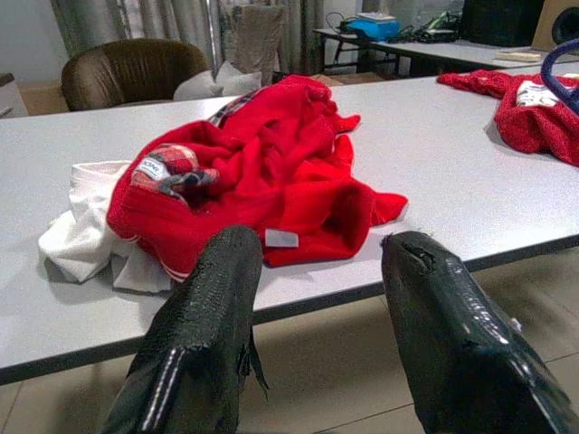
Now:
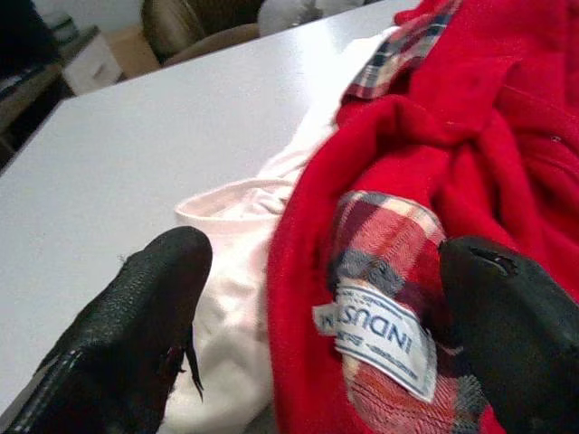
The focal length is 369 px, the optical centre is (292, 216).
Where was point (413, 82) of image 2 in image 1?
[227, 122]
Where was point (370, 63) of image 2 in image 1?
[215, 115]
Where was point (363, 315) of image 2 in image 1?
[148, 166]
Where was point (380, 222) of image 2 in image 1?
[167, 148]
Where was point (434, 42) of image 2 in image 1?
[241, 106]
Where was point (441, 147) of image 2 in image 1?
[227, 148]
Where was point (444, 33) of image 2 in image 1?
[248, 103]
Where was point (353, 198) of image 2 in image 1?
[162, 144]
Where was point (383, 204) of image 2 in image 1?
[172, 144]
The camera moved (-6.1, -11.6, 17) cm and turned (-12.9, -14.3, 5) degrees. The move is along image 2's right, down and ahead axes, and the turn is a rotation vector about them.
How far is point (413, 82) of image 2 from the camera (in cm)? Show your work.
Match in image 1: (227, 122)
Lens distortion: small
Corrected for the turn = (227, 122) rotated by (12.9, 14.3, -5) degrees = (306, 31)
Disparity in x = 306 - 413 = -107 px
Pixels from centre = 306 - 292 = 14 px
Depth = (focal length * move right - pixels from centre * move ahead) / disparity = (369 * (-6.1) - 14 * 17) / (-107) = (-2250.9 - 238) / (-107) = -2488.9 / (-107) = 23.3 cm
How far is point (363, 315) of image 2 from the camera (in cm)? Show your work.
Match in image 1: (148, 166)
Lens distortion: small
Corrected for the turn = (148, 166) rotated by (12.9, 14.3, -5) degrees = (235, 92)
Disparity in y = 92 - 315 = -223 px
Pixels from centre = 92 - 216 = -124 px
Depth = (focal length * move down - pixels from centre * move ahead) / disparity = (369 * (-11.6) - (-124) * 17) / (-223) = (-4280.4 - (-2108)) / (-223) = -2172.4 / (-223) = 9.7 cm
